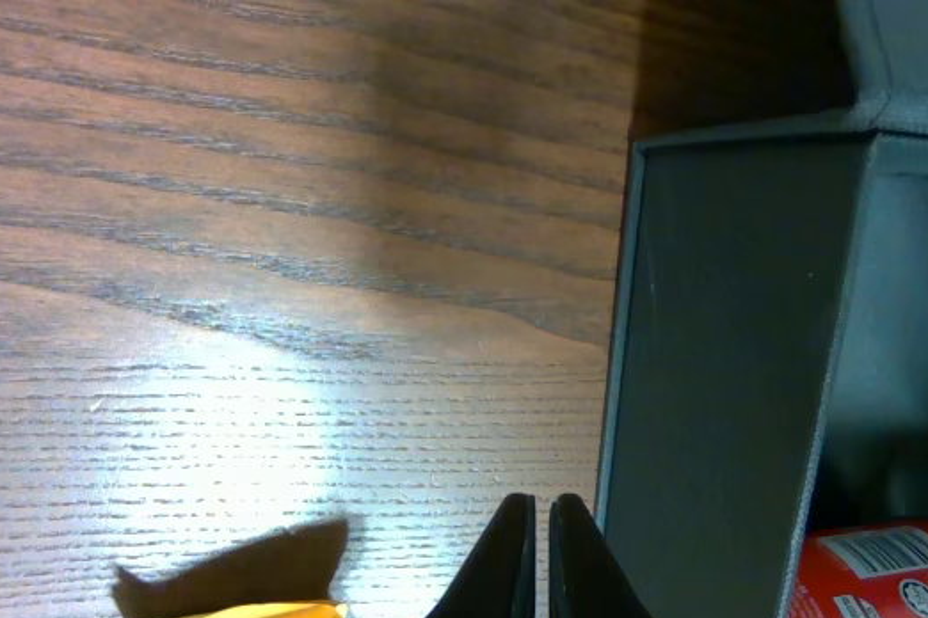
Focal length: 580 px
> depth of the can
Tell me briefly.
The distance between the lens and the can is 15.2cm.
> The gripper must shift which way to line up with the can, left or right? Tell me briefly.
To grasp the can, the jaws have to slide right.
